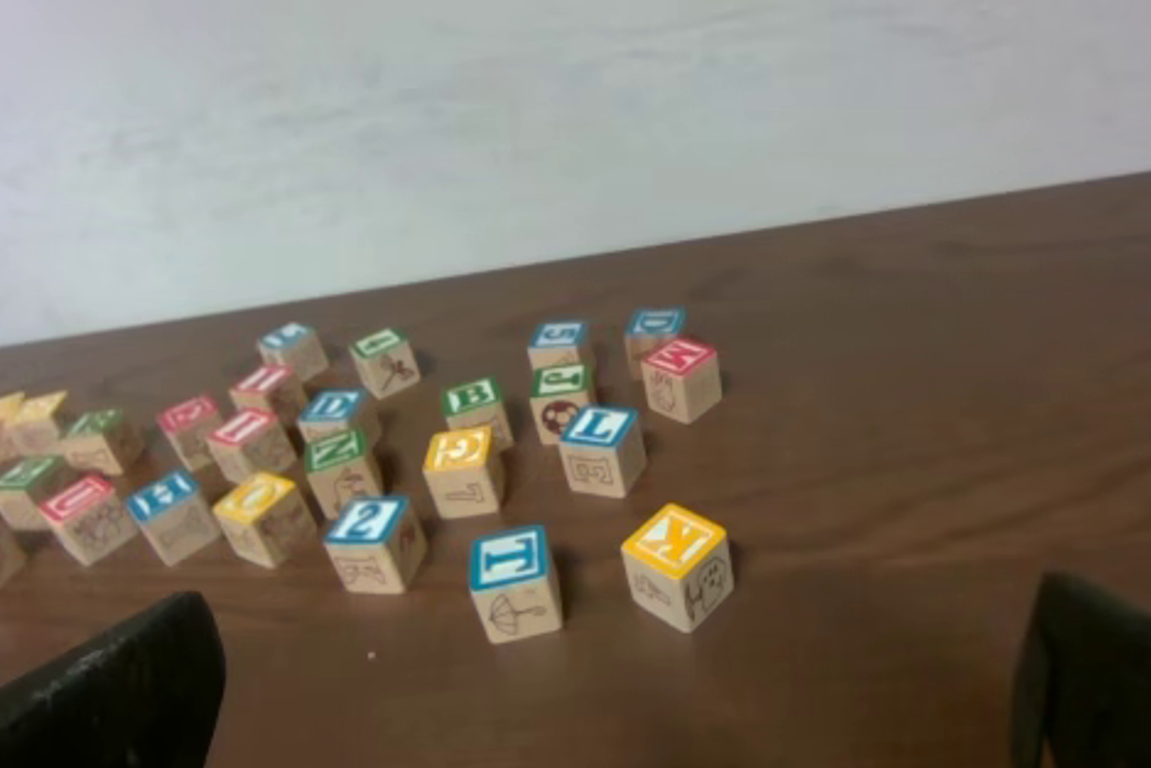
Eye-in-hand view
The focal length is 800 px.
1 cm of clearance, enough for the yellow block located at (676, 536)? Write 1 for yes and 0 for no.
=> 0
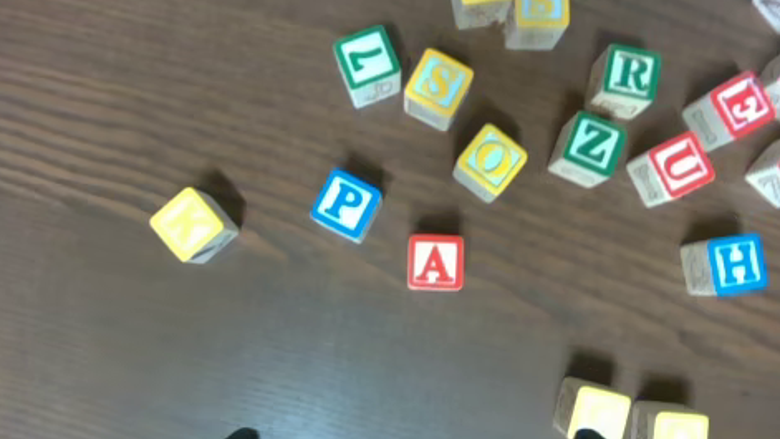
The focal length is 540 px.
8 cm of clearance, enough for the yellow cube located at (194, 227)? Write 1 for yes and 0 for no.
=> 1
